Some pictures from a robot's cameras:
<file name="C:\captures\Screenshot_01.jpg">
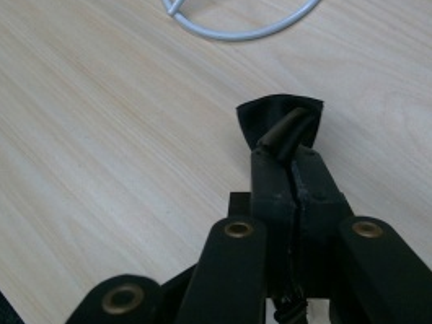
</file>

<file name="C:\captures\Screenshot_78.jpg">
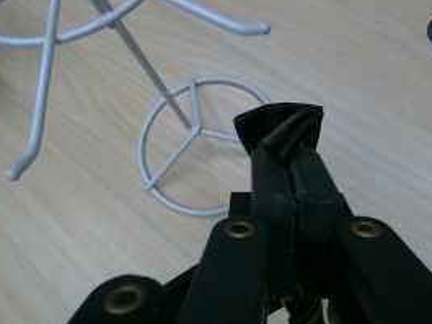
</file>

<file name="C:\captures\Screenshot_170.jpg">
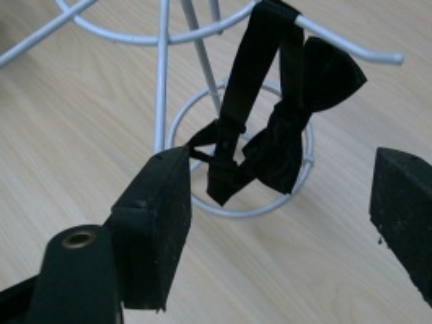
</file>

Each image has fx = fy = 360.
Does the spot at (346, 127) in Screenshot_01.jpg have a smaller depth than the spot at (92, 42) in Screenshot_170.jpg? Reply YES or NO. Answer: YES
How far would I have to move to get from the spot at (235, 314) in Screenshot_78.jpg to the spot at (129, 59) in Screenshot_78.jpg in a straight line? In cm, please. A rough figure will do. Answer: ~38cm
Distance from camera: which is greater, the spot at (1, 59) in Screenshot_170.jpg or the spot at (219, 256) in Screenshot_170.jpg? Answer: The spot at (219, 256) in Screenshot_170.jpg
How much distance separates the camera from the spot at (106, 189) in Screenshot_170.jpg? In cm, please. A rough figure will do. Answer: ~34cm
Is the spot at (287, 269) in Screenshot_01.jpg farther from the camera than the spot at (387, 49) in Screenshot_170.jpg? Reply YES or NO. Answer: NO
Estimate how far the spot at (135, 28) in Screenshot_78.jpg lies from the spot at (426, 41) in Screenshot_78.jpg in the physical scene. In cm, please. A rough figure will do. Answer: ~31cm
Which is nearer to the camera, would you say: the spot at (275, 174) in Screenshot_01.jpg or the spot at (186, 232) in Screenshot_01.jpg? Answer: The spot at (275, 174) in Screenshot_01.jpg
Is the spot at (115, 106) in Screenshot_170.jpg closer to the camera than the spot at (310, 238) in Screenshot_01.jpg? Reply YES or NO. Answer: NO
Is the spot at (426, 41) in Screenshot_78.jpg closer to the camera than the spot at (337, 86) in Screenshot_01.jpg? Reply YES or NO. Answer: NO
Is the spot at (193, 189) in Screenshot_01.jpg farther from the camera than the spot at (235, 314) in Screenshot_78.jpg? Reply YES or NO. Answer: YES
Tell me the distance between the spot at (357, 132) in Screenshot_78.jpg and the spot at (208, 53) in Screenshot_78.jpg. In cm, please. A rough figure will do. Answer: ~17cm
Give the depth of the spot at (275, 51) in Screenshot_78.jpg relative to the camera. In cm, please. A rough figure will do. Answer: ~35cm
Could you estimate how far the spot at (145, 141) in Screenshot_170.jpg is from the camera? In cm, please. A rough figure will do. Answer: ~35cm
